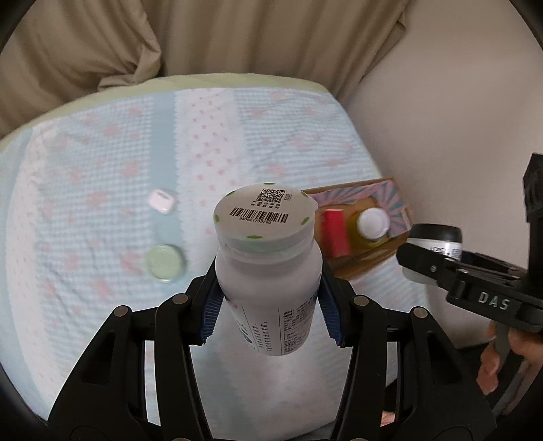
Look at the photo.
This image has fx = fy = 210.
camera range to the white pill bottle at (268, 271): 3 in.
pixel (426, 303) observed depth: 17 in.
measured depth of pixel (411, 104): 22 in.
